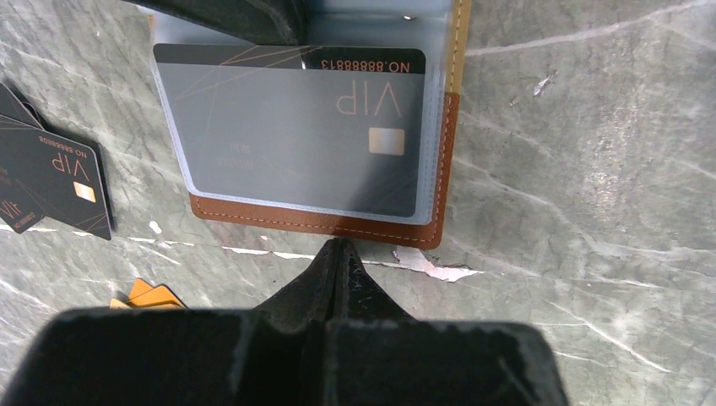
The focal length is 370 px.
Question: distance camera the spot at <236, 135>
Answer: 124 mm.

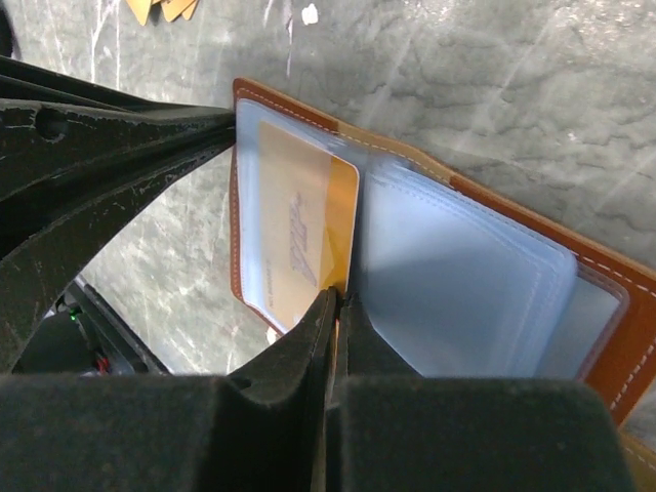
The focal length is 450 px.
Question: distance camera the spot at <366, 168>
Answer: 129 mm.

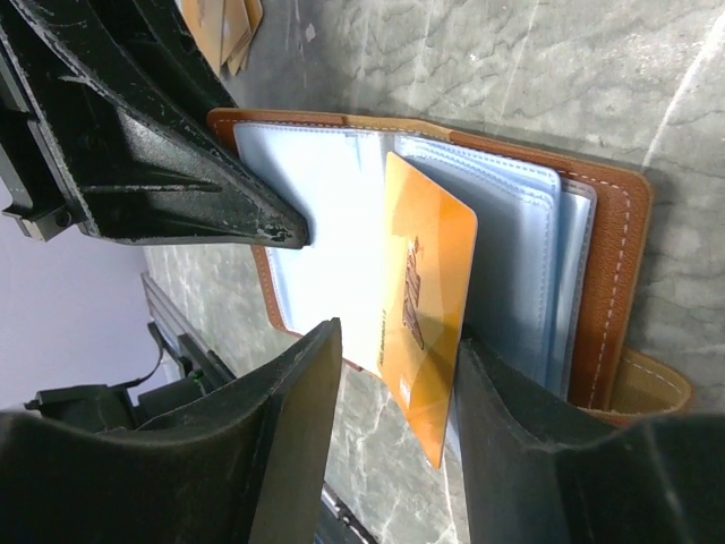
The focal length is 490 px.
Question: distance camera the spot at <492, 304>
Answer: 127 mm.

